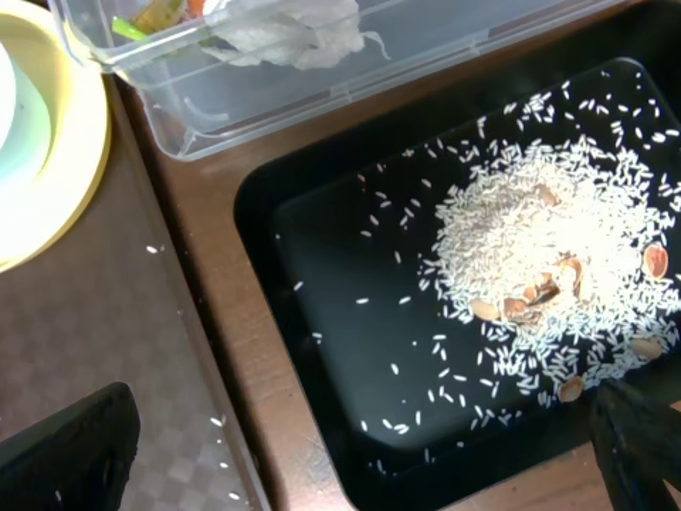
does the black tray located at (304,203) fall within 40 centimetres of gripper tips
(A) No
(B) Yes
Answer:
B
